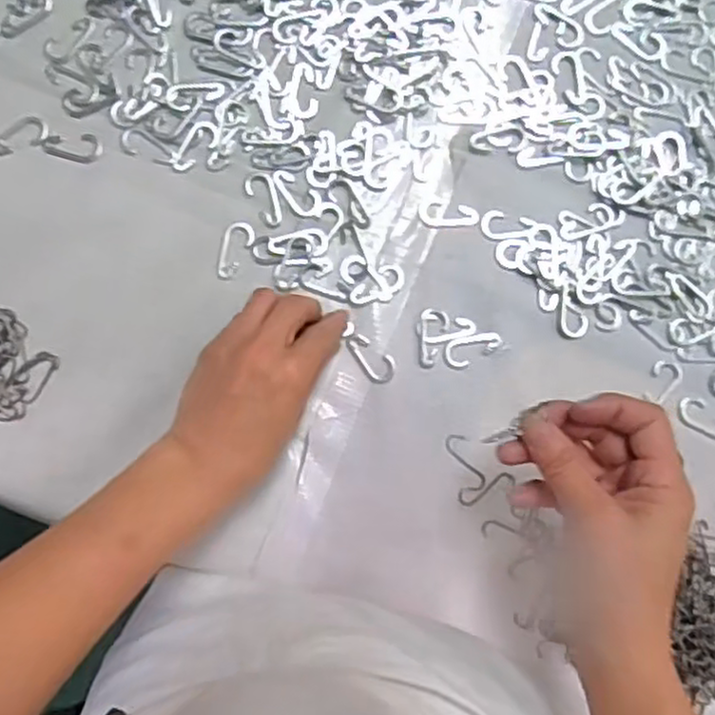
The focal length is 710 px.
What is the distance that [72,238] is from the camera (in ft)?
1.459

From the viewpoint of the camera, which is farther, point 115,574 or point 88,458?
point 88,458

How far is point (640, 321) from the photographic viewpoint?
1.485 feet

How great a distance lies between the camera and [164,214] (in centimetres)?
45.1

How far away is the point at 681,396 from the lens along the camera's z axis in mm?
451

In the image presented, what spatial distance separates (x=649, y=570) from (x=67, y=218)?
1.254 ft

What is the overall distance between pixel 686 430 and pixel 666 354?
4.9 centimetres

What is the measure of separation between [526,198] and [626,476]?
7.94 inches

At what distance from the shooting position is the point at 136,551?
1.112 feet

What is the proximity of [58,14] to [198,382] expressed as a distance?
0.881ft

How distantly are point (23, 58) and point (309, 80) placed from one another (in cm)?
18.5

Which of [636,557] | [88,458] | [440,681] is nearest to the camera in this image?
[636,557]

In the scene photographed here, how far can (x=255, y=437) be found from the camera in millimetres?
378

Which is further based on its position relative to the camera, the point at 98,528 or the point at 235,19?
the point at 235,19

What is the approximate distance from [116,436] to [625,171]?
1.186 ft

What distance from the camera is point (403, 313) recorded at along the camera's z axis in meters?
0.452

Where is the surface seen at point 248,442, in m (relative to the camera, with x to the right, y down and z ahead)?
(-0.057, 0.045, 0.377)

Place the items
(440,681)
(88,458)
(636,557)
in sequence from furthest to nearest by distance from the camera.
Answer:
(88,458) → (440,681) → (636,557)

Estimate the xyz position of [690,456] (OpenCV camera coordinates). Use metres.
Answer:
(0.210, 0.063, 0.449)

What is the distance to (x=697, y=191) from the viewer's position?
0.456m

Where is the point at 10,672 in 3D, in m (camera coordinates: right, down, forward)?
(-0.146, 0.133, 0.300)

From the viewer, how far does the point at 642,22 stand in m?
0.469

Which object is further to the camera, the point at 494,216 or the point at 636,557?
the point at 494,216
